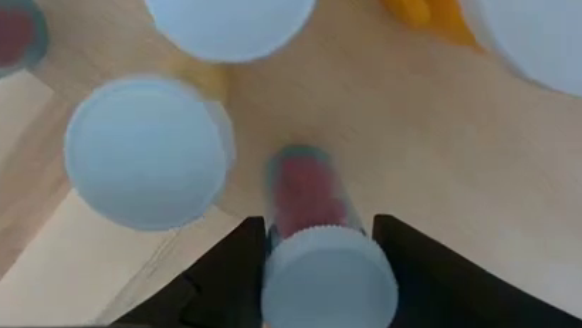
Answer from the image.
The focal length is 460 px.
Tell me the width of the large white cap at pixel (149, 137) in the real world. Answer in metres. about 0.026 m
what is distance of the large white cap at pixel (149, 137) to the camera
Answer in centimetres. about 7.3 cm
